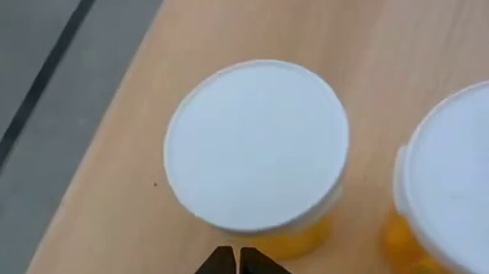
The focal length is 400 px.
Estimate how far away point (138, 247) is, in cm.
16.6
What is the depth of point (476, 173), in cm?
7.6
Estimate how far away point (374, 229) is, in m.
0.141
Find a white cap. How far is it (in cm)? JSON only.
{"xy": [259, 129], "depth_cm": 9.2}
